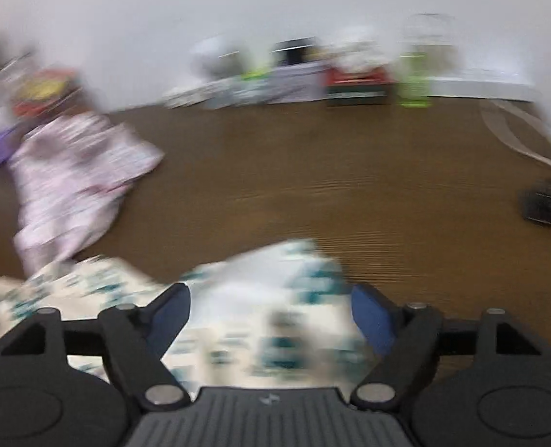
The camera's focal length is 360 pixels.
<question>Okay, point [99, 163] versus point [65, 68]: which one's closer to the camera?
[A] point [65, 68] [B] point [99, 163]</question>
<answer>B</answer>
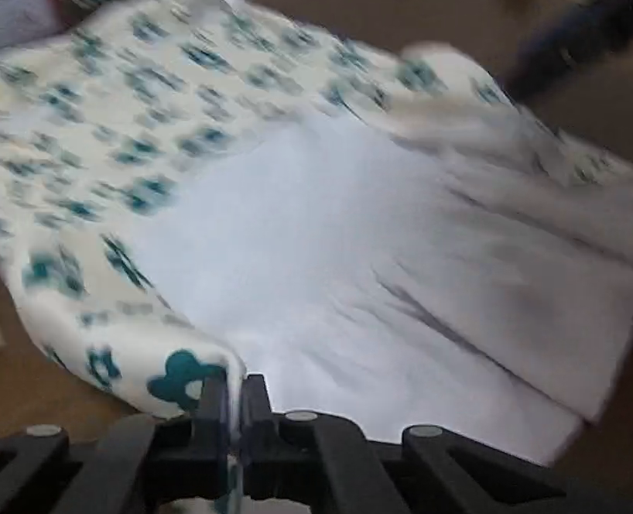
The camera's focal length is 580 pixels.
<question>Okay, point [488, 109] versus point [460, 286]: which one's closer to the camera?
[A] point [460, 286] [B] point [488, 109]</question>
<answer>A</answer>
